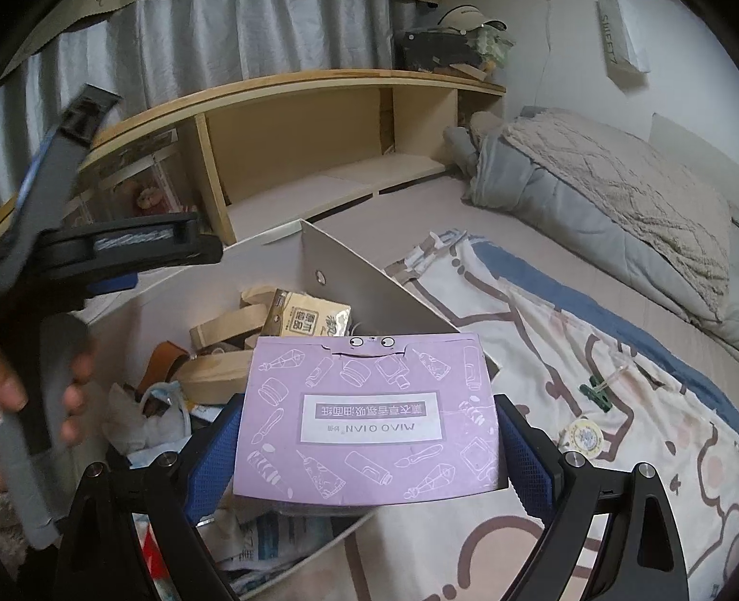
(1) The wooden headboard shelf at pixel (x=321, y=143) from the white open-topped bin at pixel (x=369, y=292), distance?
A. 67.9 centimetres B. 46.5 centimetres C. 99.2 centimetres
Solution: A
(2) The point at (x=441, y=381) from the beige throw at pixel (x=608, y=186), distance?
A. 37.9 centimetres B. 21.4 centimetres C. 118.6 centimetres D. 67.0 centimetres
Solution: D
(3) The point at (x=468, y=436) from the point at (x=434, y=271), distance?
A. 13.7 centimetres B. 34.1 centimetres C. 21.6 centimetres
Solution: B
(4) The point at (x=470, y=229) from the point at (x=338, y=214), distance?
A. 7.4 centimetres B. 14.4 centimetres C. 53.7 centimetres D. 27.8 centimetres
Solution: D
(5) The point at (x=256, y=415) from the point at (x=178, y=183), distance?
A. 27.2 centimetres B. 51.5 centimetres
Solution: B
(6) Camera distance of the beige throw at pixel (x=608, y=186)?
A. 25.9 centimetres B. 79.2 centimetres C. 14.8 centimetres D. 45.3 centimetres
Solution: D
